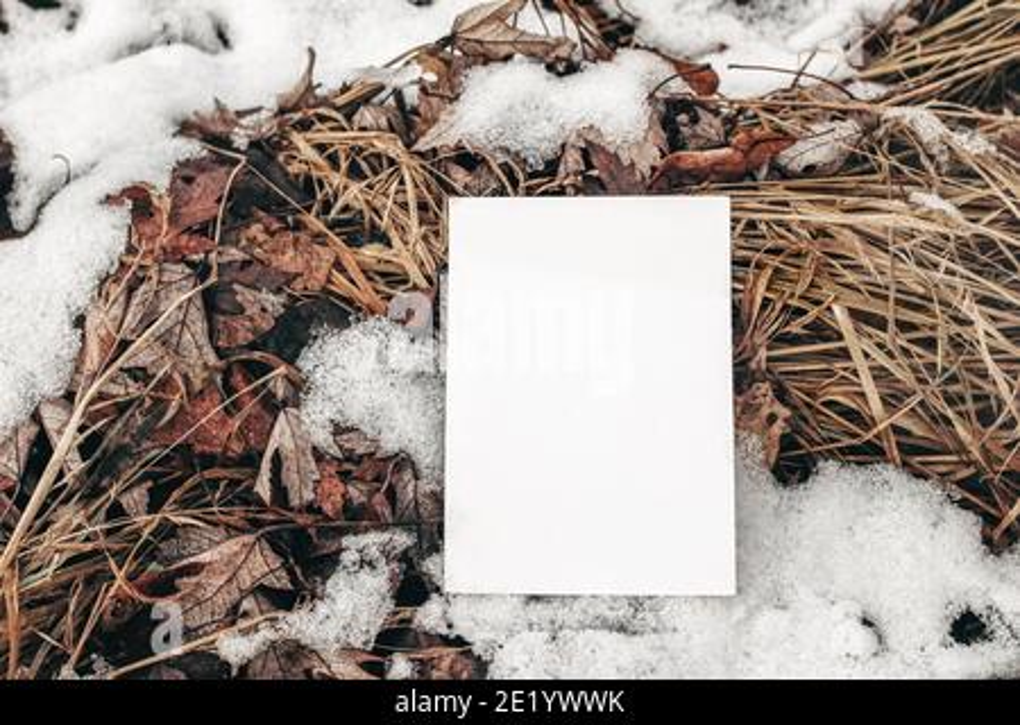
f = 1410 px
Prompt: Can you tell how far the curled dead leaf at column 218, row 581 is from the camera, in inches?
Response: It's 25.9in away.

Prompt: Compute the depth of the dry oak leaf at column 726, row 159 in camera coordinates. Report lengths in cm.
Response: About 67.0cm.

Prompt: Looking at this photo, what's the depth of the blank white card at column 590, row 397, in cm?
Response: About 66.8cm.

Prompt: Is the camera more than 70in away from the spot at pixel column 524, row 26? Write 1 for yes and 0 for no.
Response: 0

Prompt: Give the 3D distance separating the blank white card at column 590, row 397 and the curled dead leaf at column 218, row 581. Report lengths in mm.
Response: I'd say 194mm.

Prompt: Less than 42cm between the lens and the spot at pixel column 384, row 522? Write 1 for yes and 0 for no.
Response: 0

